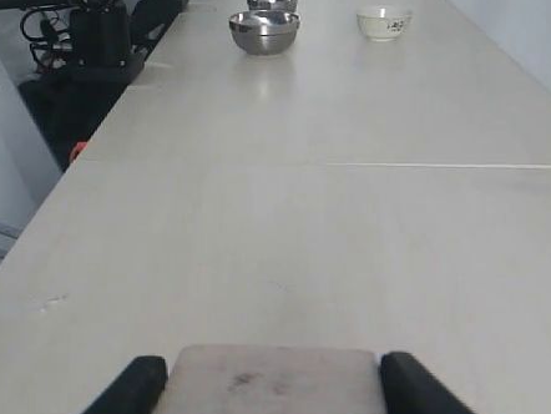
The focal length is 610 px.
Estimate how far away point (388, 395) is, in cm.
10.8
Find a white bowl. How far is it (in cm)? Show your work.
Position in the image: (382, 23)
Edge pixels: (358, 23), (408, 23)
Apparent size = 408 - 358 = 50 px
Actual size: about 10.0 cm
Depth = focal length * actual size / apparent size = 610 * 10.0 / 50 = 122.0 cm
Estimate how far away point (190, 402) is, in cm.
11.1
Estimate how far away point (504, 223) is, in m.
0.638
